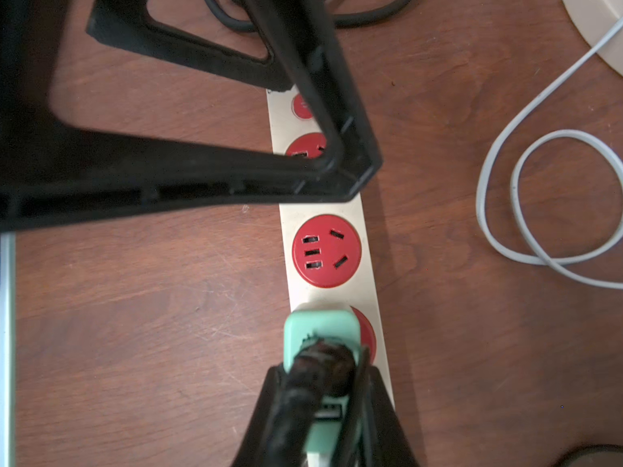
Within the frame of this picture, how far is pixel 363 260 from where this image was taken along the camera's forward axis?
13.1cm

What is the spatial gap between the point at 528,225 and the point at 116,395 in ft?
0.890

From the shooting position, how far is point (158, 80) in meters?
0.196

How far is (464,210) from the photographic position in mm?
164

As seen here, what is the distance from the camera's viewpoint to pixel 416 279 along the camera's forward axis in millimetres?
162

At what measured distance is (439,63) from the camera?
0.177m

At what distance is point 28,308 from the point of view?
7.45 inches

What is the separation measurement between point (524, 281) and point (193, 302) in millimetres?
202

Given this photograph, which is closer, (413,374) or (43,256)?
(413,374)

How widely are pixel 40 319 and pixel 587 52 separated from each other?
0.394m

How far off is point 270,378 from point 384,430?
0.031m

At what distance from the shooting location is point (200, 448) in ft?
0.545

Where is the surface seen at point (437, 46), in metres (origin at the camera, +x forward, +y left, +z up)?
(0.178, -0.086, 0.118)

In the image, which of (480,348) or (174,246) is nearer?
(480,348)

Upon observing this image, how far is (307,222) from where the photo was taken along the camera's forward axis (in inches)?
5.32

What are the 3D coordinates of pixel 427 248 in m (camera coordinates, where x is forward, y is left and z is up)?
(0.164, -0.072, -0.009)

